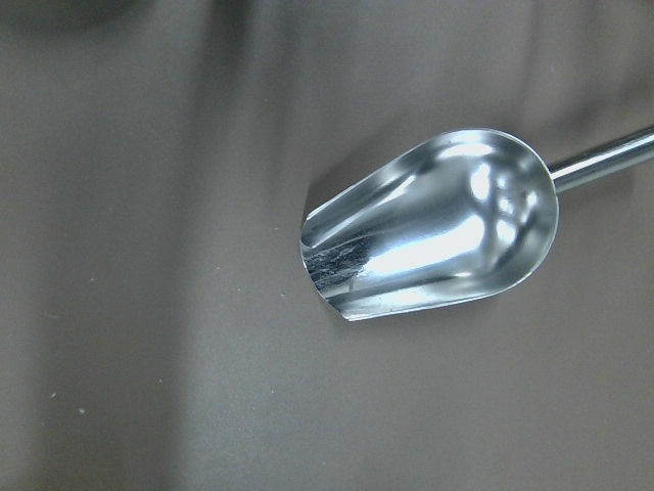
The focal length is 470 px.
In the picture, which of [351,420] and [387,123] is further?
[351,420]

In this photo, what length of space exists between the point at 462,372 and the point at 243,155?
20.0 cm

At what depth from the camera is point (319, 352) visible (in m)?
0.30

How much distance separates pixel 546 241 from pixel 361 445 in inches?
6.92

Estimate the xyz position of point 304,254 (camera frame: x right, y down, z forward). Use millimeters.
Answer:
(-15, 6, 292)

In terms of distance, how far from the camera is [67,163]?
27.0 centimetres

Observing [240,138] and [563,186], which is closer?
[240,138]

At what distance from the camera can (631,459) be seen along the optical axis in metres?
0.34

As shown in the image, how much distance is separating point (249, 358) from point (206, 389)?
33 mm

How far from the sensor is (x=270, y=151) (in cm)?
28.2

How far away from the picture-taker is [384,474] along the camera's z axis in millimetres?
319

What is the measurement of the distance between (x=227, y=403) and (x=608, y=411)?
26.4 cm

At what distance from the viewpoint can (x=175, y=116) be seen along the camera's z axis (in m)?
0.27

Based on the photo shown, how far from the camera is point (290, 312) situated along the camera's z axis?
29.7 cm

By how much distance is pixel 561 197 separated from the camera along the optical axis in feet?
1.01

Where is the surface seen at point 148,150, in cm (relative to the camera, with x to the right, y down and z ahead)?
(-10.4, -5.4, 27.4)

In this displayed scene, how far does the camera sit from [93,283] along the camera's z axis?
281mm

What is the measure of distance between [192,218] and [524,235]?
192mm

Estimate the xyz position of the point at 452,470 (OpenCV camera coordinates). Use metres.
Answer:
(0.085, 0.155, 0.325)

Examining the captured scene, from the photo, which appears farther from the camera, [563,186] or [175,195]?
[563,186]

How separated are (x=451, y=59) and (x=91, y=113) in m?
0.21
